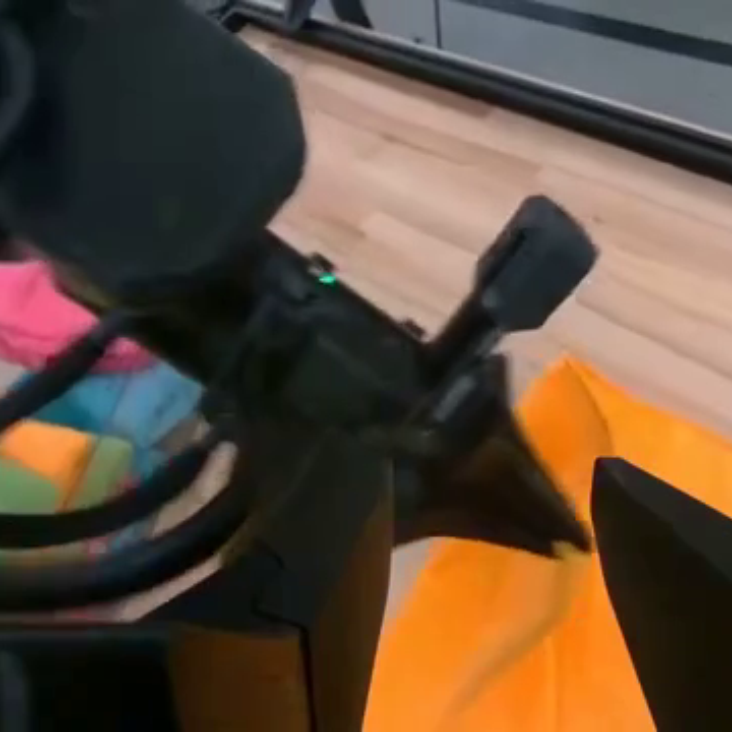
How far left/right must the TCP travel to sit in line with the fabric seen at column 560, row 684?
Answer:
5.2 centimetres to the right.
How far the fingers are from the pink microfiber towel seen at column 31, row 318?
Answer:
Approx. 44.9 centimetres.
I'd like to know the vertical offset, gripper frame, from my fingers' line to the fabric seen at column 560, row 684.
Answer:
22.0 centimetres down.
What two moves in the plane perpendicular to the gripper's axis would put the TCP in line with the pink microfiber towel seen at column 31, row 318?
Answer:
29.0 centimetres to the left, 6.8 centimetres down.
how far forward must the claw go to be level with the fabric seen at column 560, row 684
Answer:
Approx. 17.0 centimetres.
